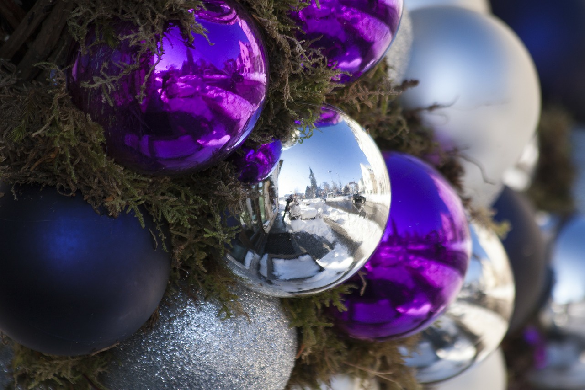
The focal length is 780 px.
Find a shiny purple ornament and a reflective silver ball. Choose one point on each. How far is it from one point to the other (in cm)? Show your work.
Shiny purple ornament: pixel (411, 258), depth ≈ 26.9 cm
Reflective silver ball: pixel (314, 212), depth ≈ 23.5 cm
Difference in the image plane ≈ 3.8 cm
Depth difference = 26.9 - 23.5 = 3.4 cm
Total distance = √(difference in the image plane² + depth difference²) = √(3.8² + 3.4²) = 5.1 cm
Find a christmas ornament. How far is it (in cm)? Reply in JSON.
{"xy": [474, 93], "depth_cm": 32.4}
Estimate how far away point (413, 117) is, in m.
0.32
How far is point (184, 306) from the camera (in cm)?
25.3
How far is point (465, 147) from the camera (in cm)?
33.0
